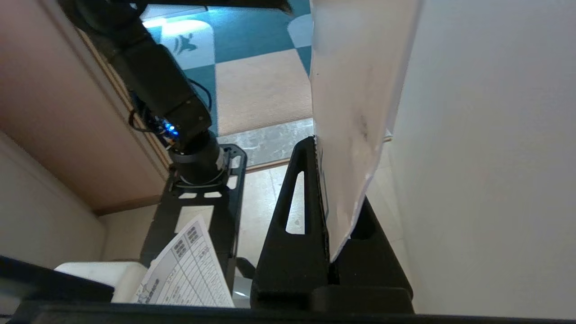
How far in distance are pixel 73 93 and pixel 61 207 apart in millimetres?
423

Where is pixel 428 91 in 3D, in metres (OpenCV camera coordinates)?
(0.349, -0.184, 0.725)

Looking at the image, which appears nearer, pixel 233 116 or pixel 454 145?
pixel 454 145

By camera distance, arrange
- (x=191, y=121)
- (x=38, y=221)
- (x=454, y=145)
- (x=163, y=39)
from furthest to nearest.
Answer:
1. (x=163, y=39)
2. (x=38, y=221)
3. (x=454, y=145)
4. (x=191, y=121)

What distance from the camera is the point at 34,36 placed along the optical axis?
621 mm

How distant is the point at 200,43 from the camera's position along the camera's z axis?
2.048 m

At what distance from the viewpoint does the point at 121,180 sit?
1.012m

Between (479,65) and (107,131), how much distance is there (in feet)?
3.056

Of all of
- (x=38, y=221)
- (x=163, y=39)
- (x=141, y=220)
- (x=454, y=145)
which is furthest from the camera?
(x=163, y=39)

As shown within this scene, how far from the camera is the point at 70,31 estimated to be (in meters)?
0.628

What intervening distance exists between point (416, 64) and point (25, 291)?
890 mm

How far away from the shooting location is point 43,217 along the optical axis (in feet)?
2.841

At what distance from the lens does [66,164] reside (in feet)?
2.968

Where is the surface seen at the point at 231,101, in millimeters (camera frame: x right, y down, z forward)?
(-316, -340, 1572)

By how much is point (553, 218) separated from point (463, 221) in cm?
22.9

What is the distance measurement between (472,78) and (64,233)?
119.6cm

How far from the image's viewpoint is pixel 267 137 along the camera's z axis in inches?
53.21

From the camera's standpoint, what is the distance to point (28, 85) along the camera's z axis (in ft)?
2.282

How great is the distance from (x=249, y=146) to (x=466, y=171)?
3.127 feet

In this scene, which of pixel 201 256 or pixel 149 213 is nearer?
pixel 201 256

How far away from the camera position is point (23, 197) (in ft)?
2.665

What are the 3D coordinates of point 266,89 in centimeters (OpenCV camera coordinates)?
(-13.0, -41.2, 160.6)

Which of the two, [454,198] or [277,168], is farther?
[277,168]
